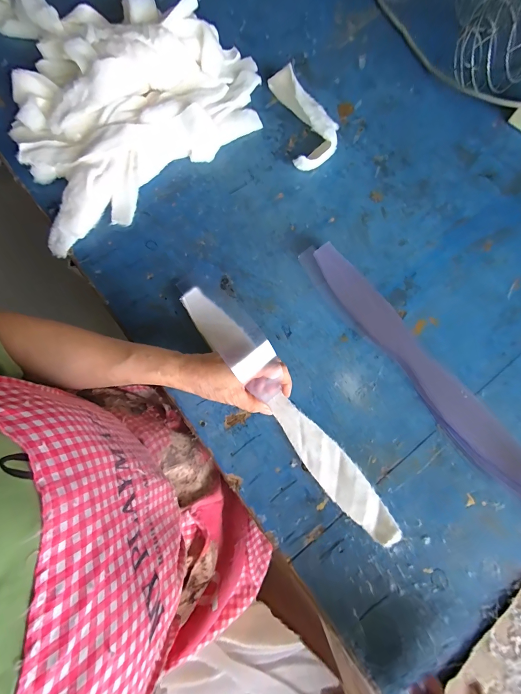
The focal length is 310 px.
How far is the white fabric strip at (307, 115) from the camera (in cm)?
46.8
